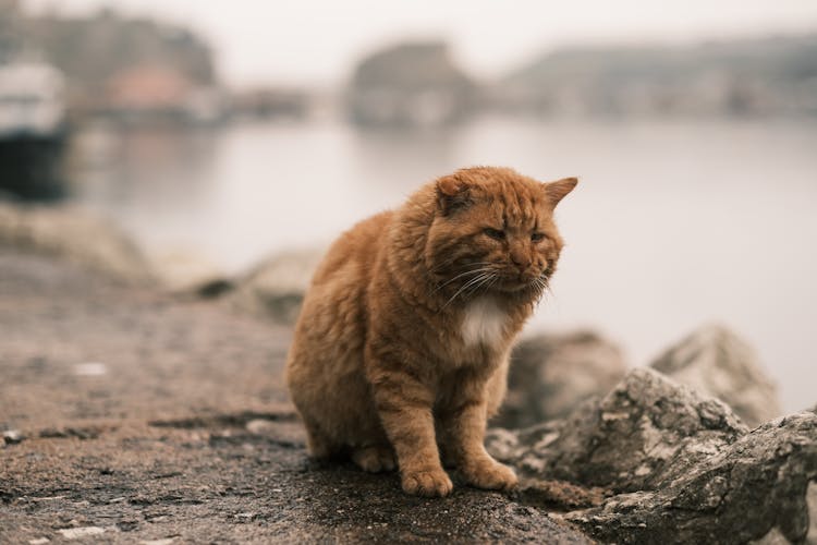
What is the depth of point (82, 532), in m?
2.82
